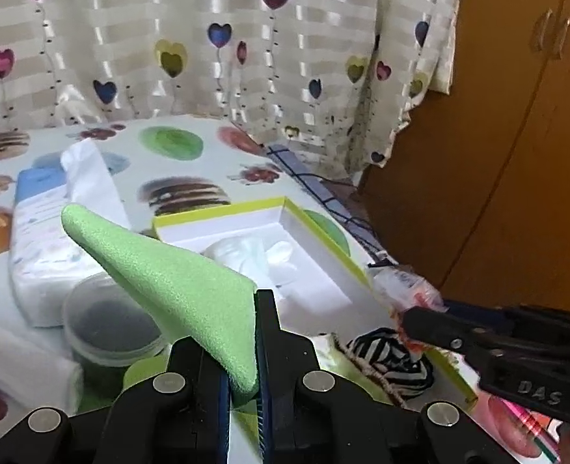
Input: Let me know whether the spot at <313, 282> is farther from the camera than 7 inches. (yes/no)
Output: yes
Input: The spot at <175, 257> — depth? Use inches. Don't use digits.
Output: four inches
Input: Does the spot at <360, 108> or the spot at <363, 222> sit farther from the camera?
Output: the spot at <360, 108>
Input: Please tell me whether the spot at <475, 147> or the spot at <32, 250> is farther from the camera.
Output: the spot at <475, 147>
